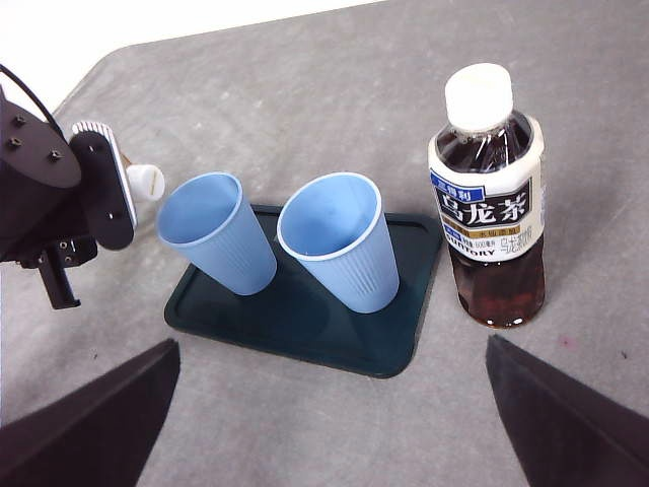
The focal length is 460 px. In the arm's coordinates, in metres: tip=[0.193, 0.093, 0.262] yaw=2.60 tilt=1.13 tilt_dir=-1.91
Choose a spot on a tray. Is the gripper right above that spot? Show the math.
Tray: at (303, 324)
Where the gripper would land: below the image
Gap right in the image ≈ -0.124 m
Gap up in the image ≈ 0.161 m
Image right, in the arm's axes = (cos(yaw), sin(yaw)) = (cos(2.60), sin(2.60)) = (-0.857, 0.516)
Image up, in the arm's axes = (-sin(yaw), cos(yaw)) = (-0.516, -0.857)
Move = gap right · image right + gap up · image up = -0.124 · (-0.857, 0.516) + 0.161 · (-0.516, -0.857) = (0.023, -0.202) m
Target = tip + move = (0.193, 0.093) + (0.023, -0.202) = (0.216, -0.109) m
Length of the move = √(0.023² + (-0.202)²) = 0.203 m
Lined up (within 0.02 m)? 0.203 ≥ 0.02, so no
